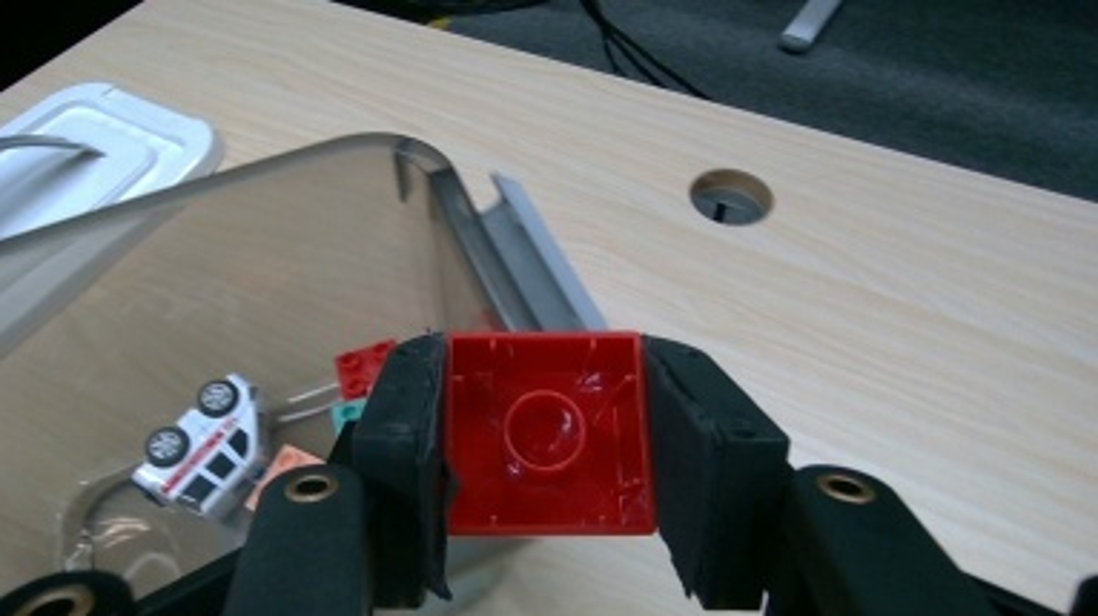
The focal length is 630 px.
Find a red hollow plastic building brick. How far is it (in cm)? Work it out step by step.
Pixel: (543, 431)
Endpoints: (550, 333), (550, 534)
Apparent size = 534 - 333 = 201 px
Physical size: about 3.2 cm
Distance = focal length * physical size / apparent size = 630 * 3.2 / 201 = 10.0 cm
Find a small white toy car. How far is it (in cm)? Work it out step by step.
Pixel: (199, 442)
Endpoints: (170, 502), (254, 389)
Apparent size = sqrt((254 - 170)^2 + (502 - 389)^2) = 141 px
Physical size: about 5.6 cm
Distance = focal length * physical size / apparent size = 630 * 5.6 / 141 = 25.0 cm
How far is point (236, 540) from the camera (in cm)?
27.8
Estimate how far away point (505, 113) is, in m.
0.440
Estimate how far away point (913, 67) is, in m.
1.487
